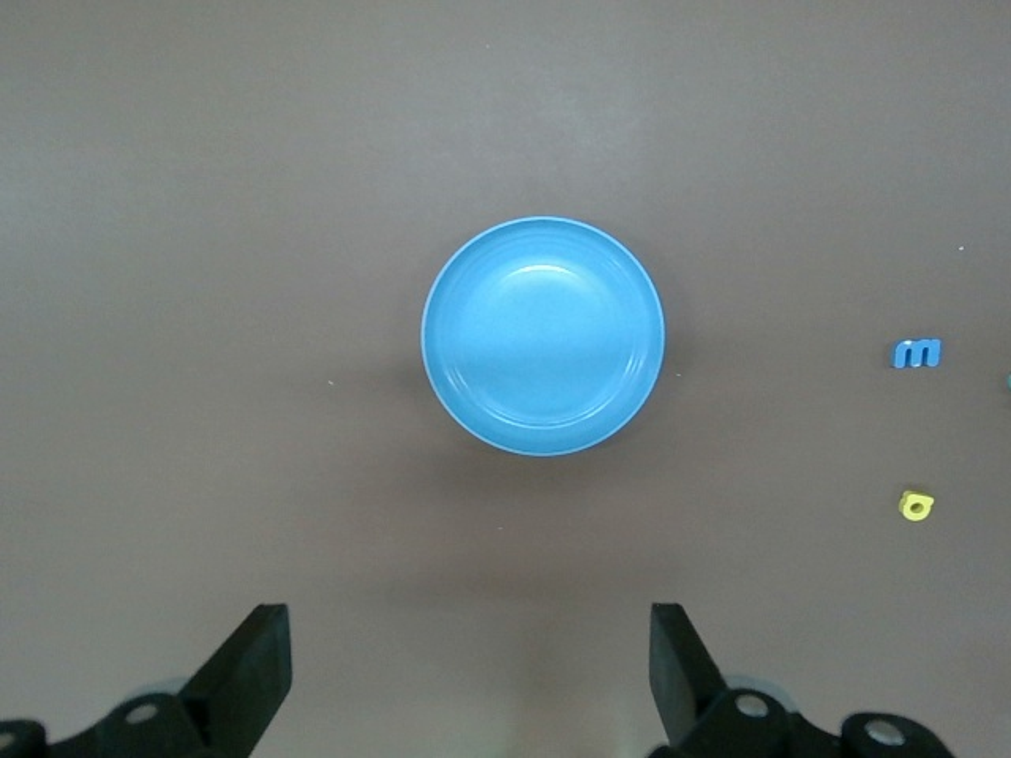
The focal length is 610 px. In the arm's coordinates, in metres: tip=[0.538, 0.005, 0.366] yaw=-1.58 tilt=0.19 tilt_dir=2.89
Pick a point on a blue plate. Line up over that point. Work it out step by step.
Blue plate: pixel (542, 322)
Spot straight below the gripper: (518, 341)
Gap right in the image ≈ 0.021 m
Gap up in the image ≈ 0.015 m
Image right, in the arm's axes = (cos(yaw), sin(yaw)) = (cos(-1.58), sin(-1.58)) = (-0.009, -1.000)
Image up, in the arm's axes = (-sin(yaw), cos(yaw)) = (1.000, -0.009)
Move = gap right × image right + gap up × image up = 0.021 × (-0.009, -1.000) + 0.015 × (1.000, -0.009) = (0.015, -0.021) m
Target = tip + move = (0.538, 0.005) + (0.015, -0.021) = (0.553, -0.016) m
Distance to move = √(0.015² + (-0.021)²) = 0.026 m
Lined up before moving (within 0.02 m)? 0.026 ≥ 0.02, so no
